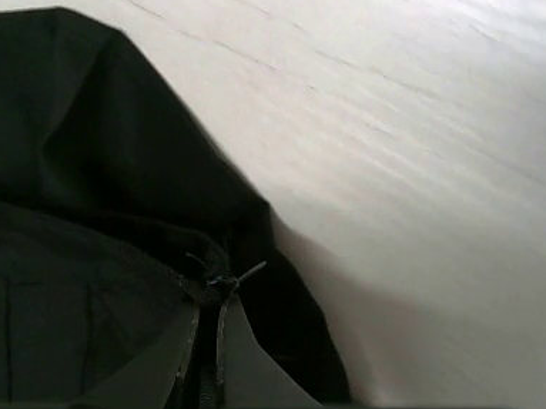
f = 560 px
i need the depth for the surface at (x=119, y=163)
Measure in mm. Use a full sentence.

The estimated depth of the surface at (x=119, y=163) from the camera is 206 millimetres.

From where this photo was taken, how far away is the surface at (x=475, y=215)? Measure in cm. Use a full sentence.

The distance between the lens and the surface at (x=475, y=215) is 14.8 centimetres.

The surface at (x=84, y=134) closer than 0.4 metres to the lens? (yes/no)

Yes.

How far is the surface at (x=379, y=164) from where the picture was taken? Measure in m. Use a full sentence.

The range from the camera to the surface at (x=379, y=164) is 0.158 metres.

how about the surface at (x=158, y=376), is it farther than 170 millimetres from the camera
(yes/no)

No.

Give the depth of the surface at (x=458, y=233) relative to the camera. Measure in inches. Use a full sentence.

The distance between the lens and the surface at (x=458, y=233) is 6.0 inches.

